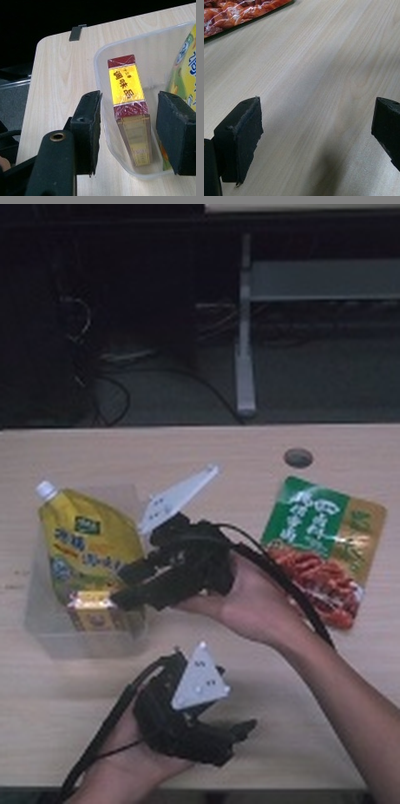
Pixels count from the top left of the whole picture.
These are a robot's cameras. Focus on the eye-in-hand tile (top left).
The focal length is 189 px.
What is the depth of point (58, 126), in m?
0.278
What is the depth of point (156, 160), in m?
0.222
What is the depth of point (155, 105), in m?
0.269
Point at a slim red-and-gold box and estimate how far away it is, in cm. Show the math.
Position in the image: (126, 102)
Opposite edges: (115, 115), (147, 107)
Span in pixels = √((147 − 115)² + (115 − 107)²) = 33 px
Real span ≈ 2.2 cm
Depth = focal length × real span ÷ span in pixels = 189 × 2.2 ÷ 33 = 12.6 cm
